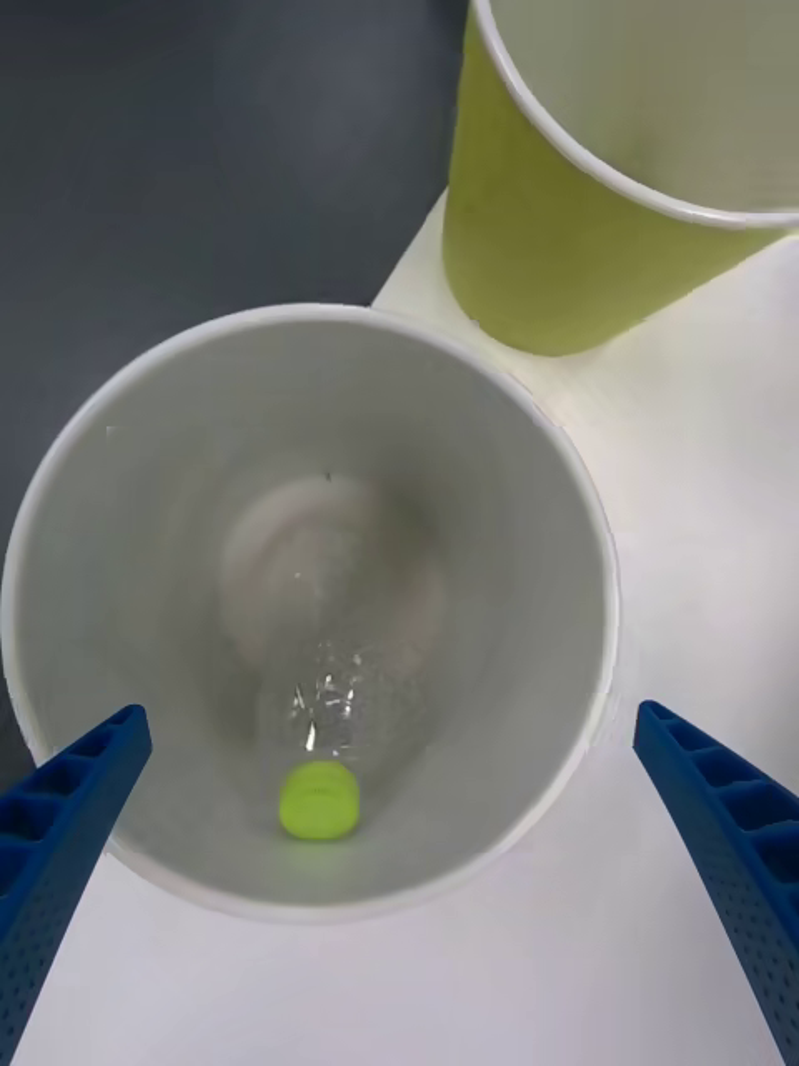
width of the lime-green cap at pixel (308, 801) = 1.2 in.
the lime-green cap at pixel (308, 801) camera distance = 9.9 in.
